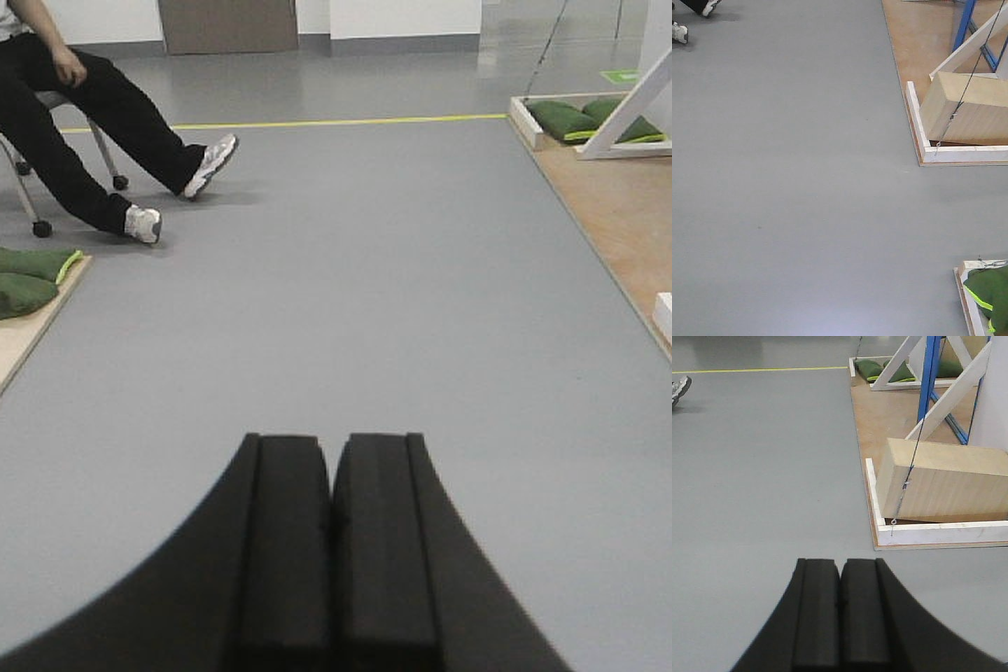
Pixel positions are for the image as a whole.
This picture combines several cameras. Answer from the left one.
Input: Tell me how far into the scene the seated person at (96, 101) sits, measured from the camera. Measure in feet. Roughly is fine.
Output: Approximately 8 feet
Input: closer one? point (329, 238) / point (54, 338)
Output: Point (54, 338)
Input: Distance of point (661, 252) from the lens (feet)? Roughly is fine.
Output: Approximately 7 feet
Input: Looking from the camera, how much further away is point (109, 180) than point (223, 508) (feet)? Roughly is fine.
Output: Approximately 9 feet
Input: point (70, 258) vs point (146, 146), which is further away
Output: Point (146, 146)
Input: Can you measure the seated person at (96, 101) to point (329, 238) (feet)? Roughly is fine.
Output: Approximately 3 feet
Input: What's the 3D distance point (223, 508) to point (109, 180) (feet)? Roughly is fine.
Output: Approximately 9 feet
